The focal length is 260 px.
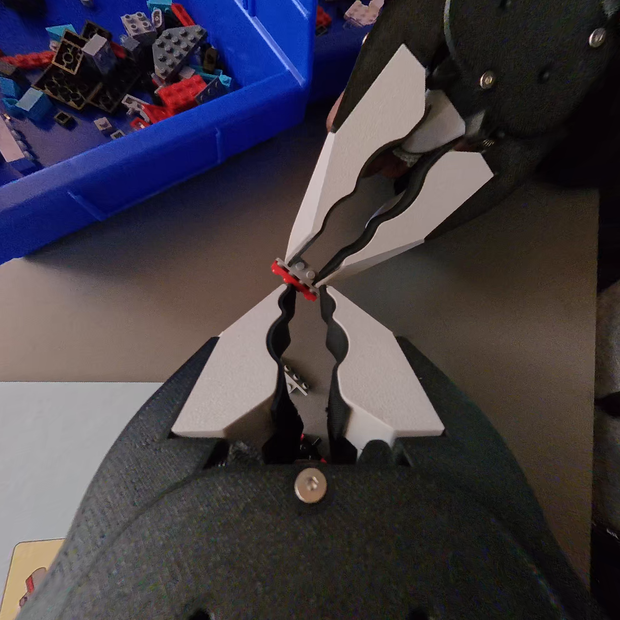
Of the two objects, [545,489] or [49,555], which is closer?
[49,555]

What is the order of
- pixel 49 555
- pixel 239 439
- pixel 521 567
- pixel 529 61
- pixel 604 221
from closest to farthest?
1. pixel 521 567
2. pixel 239 439
3. pixel 529 61
4. pixel 49 555
5. pixel 604 221

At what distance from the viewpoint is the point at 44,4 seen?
0.185 m

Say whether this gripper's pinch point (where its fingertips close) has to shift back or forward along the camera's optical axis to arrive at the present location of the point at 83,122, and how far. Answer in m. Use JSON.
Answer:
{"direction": "forward", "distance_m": 0.023}

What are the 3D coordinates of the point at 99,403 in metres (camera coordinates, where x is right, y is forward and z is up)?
(-0.119, 0.147, -0.053)

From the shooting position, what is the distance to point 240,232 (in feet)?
0.603

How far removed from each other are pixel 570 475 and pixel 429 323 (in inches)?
5.88

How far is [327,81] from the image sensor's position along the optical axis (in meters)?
0.184

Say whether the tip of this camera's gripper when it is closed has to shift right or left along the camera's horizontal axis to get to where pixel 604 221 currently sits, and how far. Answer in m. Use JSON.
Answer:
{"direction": "right", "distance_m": 0.293}

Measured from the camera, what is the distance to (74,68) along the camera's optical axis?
17.3 centimetres

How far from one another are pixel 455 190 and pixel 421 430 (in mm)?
113

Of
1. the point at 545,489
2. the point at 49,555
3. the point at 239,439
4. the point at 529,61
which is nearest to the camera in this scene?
the point at 239,439

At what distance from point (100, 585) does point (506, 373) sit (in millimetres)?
241

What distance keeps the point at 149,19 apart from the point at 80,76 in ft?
0.249

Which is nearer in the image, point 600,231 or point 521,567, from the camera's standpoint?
point 521,567

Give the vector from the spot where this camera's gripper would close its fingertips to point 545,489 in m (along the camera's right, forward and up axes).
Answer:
(0.166, 0.032, -0.143)

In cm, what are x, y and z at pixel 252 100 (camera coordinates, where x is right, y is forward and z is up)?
(-3.2, 14.4, 11.6)

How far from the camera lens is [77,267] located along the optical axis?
6.31 inches

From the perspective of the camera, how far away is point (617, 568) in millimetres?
174

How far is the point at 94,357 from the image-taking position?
0.152 meters

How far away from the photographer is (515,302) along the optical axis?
21.3 centimetres

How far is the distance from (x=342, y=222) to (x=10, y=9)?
273 mm

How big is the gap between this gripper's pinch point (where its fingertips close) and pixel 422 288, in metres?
0.099

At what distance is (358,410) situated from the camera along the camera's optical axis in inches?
2.68

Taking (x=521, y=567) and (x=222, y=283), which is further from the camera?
(x=222, y=283)

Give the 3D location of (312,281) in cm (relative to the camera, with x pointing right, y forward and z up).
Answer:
(0.1, 14.8, 1.6)

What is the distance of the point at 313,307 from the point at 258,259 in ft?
0.168
